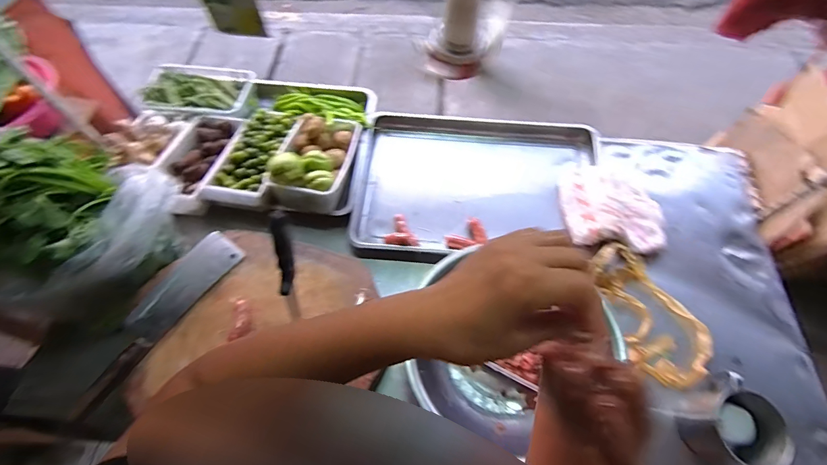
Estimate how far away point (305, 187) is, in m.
0.82
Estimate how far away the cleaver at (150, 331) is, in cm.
70.1
